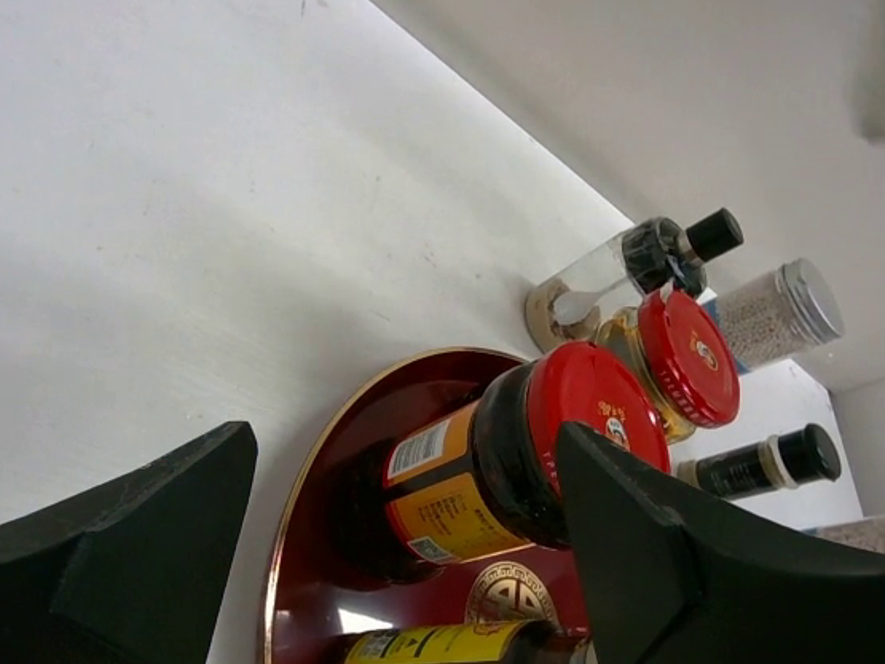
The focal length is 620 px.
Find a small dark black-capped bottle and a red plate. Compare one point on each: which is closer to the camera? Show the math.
Small dark black-capped bottle: at (793, 460), depth ~ 43.0 cm
Red plate: at (531, 581), depth ~ 34.5 cm
Compare the depths: 34.5 < 43.0
Closer: red plate
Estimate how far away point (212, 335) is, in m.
0.282
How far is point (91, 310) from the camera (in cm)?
25.2
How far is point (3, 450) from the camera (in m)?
0.214
